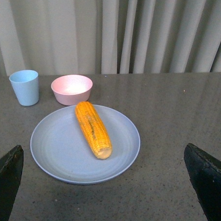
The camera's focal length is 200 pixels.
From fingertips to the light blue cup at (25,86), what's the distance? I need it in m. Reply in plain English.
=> The light blue cup at (25,86) is located 0.441 meters from the end effector's fingertips.
